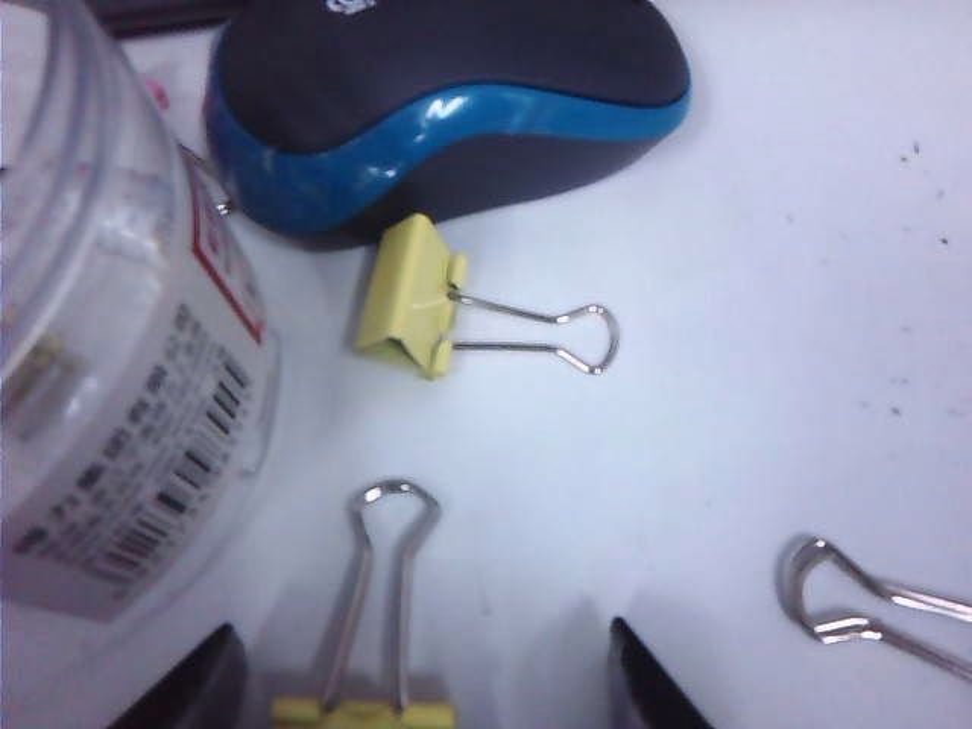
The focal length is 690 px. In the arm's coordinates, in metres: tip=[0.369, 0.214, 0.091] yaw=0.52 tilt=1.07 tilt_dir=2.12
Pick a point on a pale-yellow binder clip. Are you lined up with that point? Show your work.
Pale-yellow binder clip: at (413, 299)
Where the gripper would land if it went straight down: (445, 649)
Gap right in the image ≈ -0.007 m
Gap up in the image ≈ 0.056 m
Image right, in the arm's axes = (cos(yaw), sin(yaw)) = (cos(0.52), sin(0.52)) = (0.868, 0.497)
Image up, in the arm's axes = (-sin(yaw), cos(yaw)) = (-0.497, 0.868)
Move = gap right × image right + gap up × image up = -0.007 × (0.868, 0.497) + 0.056 × (-0.497, 0.868) = (-0.034, 0.045) m
New position = tip + move = (0.369, 0.214) + (-0.034, 0.045) = (0.335, 0.259) m
Distance to move = √((-0.034)² + 0.045²) = 0.056 m
Lined up (within 0.02 m)? 0.056 ≥ 0.02, so no
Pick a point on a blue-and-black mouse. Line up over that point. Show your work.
Blue-and-black mouse: at (359, 114)
Where the gripper would land if it went straight down: (445, 649)
Gap right in the image ≈ -0.015 m
Gap up in the image ≈ 0.079 m
Image right, in the arm's axes = (cos(yaw), sin(yaw)) = (cos(0.52), sin(0.52)) = (0.868, 0.497)
Image up, in the arm's axes = (-sin(yaw), cos(yaw)) = (-0.497, 0.868)
Move = gap right × image right + gap up × image up = -0.015 × (0.868, 0.497) + 0.079 × (-0.497, 0.868) = (-0.052, 0.061) m
New position = tip + move = (0.369, 0.214) + (-0.052, 0.061) = (0.317, 0.275) m
Distance to move = √((-0.052)² + 0.061²) = 0.080 m
Lined up to begin with (within 0.02 m)? 0.080 ≥ 0.02, so no
